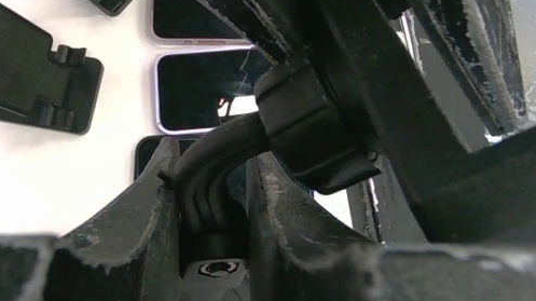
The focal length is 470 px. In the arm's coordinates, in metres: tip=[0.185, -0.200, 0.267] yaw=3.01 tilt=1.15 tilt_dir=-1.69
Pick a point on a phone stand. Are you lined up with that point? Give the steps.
Phone stand: pixel (27, 84)
Spot straight below the gripper: (226, 192)
Error right in the image ≈ -0.149 m
Error up in the image ≈ 0.077 m
Image right, in the arm's axes = (cos(yaw), sin(yaw)) = (cos(3.01), sin(3.01)) = (-0.991, 0.131)
Image up, in the arm's axes = (-sin(yaw), cos(yaw)) = (-0.131, -0.991)
Move = error right × image right + error up × image up = -0.149 × (-0.991, 0.131) + 0.077 × (-0.131, -0.991) = (0.138, -0.096) m
New position = tip + move = (0.185, -0.200) + (0.138, -0.096) = (0.323, -0.296) m
Length of the move = √(0.138² + (-0.096)²) = 0.168 m
Lined up (within 0.02 m)? 0.168 ≥ 0.02, so no
